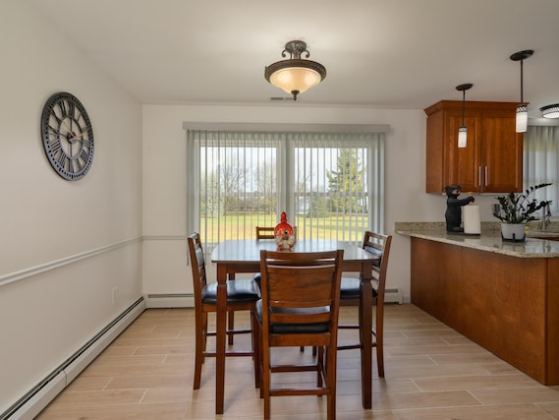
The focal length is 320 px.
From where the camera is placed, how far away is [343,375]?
2.22 metres

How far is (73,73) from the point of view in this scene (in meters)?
2.21

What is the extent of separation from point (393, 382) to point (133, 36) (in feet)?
9.69

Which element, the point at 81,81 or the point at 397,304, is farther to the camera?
the point at 397,304

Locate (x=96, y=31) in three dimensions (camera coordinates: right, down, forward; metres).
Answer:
(-1.23, -1.19, 2.11)

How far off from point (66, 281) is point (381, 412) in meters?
2.17

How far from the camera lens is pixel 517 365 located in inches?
90.7

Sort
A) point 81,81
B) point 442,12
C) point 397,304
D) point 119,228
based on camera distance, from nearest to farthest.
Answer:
point 442,12 < point 81,81 < point 119,228 < point 397,304

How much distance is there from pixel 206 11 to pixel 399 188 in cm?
288

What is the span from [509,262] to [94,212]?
10.6ft

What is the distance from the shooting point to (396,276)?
387 centimetres

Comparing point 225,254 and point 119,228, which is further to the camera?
point 119,228

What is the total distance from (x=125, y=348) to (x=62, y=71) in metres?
2.14

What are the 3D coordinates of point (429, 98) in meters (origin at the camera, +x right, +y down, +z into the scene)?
(1.64, -1.21, 3.47)

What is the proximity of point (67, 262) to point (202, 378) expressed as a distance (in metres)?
1.21

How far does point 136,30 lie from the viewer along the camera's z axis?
6.85 ft

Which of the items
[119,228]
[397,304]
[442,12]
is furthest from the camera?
[397,304]

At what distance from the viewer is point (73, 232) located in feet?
7.22

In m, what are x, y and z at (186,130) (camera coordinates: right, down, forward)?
(-1.08, -0.92, 3.64)

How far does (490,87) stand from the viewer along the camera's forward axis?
3.11 meters

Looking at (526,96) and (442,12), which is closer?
(442,12)

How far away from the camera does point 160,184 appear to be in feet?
12.1

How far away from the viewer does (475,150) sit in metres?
3.53
